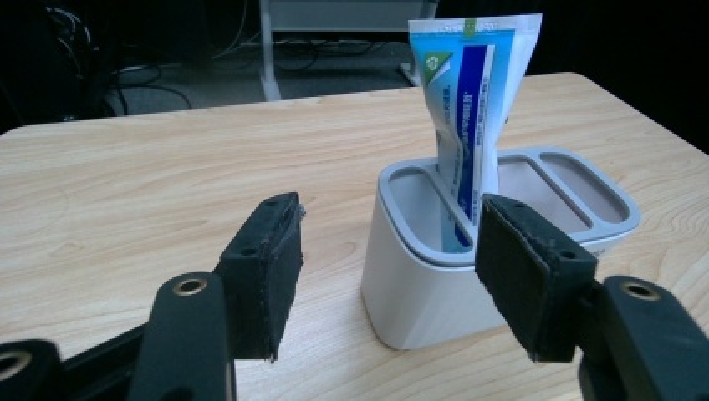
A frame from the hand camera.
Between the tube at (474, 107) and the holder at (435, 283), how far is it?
Approximately 8.7 cm
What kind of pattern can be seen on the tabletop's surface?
Light wood grain
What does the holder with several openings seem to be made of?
Plastic
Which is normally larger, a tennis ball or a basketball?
A basketball is normally larger than a tennis ball.
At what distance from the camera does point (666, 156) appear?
Approximately 46.5 cm
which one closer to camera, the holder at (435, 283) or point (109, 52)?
The holder at (435, 283)
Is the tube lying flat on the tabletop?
No, it is standing upright in the holder.
